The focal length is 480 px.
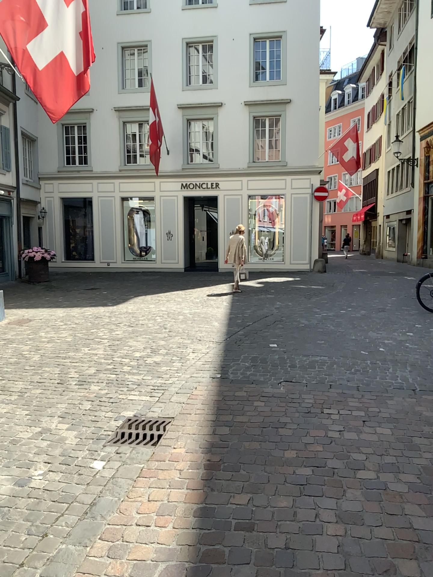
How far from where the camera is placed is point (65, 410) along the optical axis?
13.0 feet

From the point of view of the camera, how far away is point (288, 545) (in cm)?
220

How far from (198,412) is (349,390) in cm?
144

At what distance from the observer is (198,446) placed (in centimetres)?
327

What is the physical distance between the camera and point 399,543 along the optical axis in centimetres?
221

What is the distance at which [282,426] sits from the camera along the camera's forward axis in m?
3.56

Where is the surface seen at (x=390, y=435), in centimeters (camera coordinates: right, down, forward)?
(120, 103, 336)

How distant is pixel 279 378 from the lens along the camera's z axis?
4754mm

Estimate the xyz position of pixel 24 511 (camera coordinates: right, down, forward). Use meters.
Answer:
(-1.01, 1.18, 2.53)

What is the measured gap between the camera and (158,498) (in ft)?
8.66

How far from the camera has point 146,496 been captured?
2668 mm

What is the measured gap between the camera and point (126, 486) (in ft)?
9.15

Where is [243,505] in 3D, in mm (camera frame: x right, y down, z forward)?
(137, 1145, 2533)

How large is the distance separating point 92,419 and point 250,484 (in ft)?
5.15

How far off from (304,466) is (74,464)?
56.6 inches
